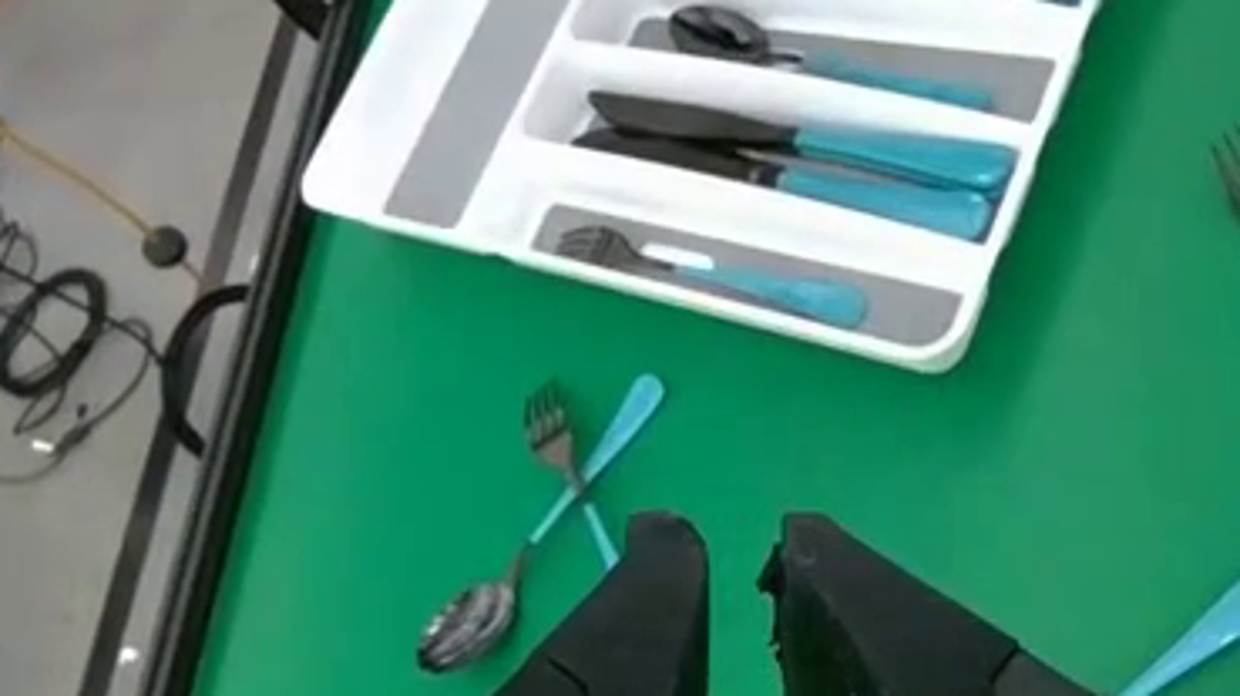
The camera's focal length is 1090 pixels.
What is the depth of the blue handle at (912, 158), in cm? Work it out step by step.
True size: about 10.2 cm
Edges: (793, 147), (1014, 169)
Size in the image = sqrt((1014 - 793)^2 + (169 - 147)^2) = 222 px
Distance from the camera = focal length * true size / size in the image = 1090 * 10.2 / 222 = 50.1 cm
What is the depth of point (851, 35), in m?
0.532
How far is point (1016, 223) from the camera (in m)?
0.462
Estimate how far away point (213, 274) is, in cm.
207.3
